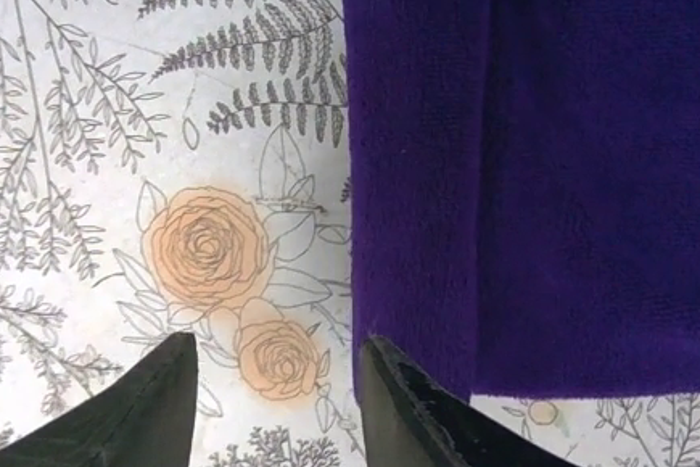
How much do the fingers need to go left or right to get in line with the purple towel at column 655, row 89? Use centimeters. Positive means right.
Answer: +9.4
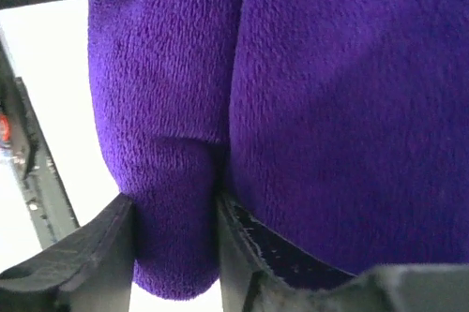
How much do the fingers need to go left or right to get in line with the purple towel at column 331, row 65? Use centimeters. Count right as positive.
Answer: +4.0
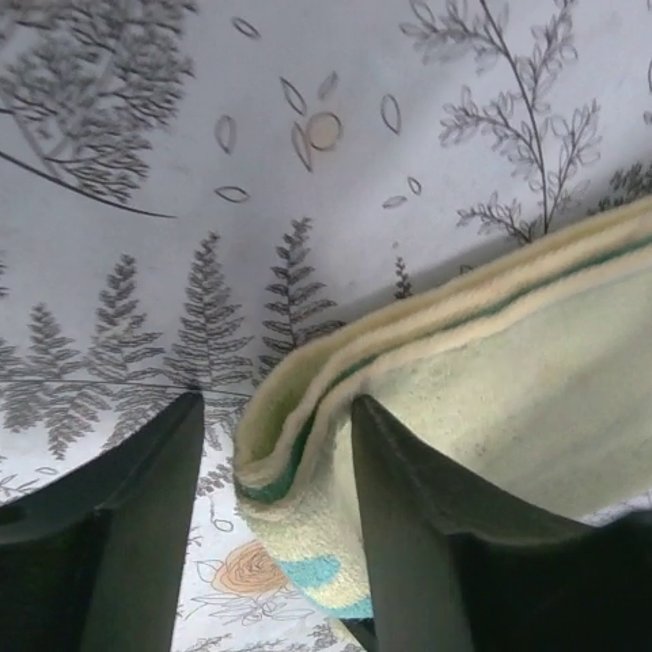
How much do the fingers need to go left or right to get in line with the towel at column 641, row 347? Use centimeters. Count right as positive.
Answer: +10.6
